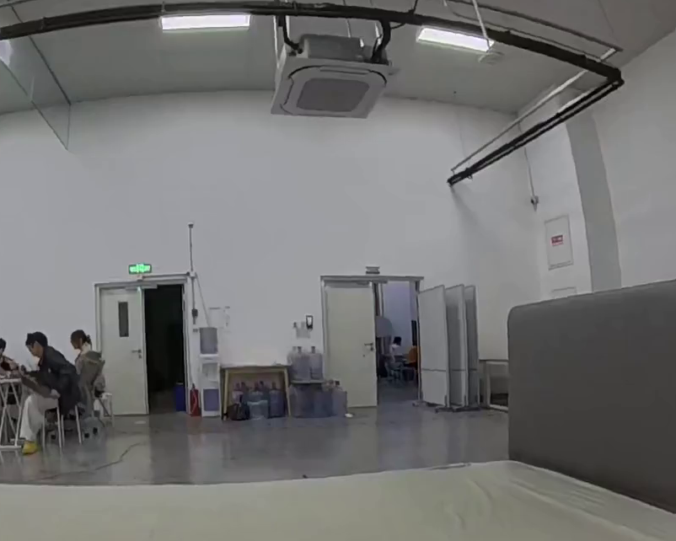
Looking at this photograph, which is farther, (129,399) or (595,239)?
(595,239)

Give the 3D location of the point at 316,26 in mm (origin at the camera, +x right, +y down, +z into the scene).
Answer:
(-129, -3445, 6345)

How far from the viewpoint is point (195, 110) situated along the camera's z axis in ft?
25.365

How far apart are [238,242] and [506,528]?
23.100 feet

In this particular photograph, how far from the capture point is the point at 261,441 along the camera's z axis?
4879 millimetres

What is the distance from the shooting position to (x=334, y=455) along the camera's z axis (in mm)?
4187

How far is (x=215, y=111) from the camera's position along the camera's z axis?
782.4 centimetres

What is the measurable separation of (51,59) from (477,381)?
8.002m

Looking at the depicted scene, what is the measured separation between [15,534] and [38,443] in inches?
161.95

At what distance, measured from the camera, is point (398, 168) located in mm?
8589

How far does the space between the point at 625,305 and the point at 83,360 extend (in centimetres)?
540.0

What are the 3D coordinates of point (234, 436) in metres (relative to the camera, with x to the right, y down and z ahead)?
(-1.162, 1.906, 5.202)

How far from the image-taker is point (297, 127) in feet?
26.825

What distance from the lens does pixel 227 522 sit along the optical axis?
2.993 ft

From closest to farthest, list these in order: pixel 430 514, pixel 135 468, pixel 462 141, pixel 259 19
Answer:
1. pixel 430 514
2. pixel 135 468
3. pixel 259 19
4. pixel 462 141

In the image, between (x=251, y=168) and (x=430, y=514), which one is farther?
(x=251, y=168)

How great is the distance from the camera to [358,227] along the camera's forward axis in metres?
8.187

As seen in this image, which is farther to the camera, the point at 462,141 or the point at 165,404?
the point at 462,141

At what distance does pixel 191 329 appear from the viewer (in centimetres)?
704.7

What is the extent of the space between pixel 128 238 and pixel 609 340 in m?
7.180

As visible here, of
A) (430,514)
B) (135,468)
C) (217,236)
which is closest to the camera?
(430,514)

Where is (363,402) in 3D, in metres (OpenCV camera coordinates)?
(0.463, 2.129, 7.700)

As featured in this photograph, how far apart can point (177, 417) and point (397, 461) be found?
3.971 metres
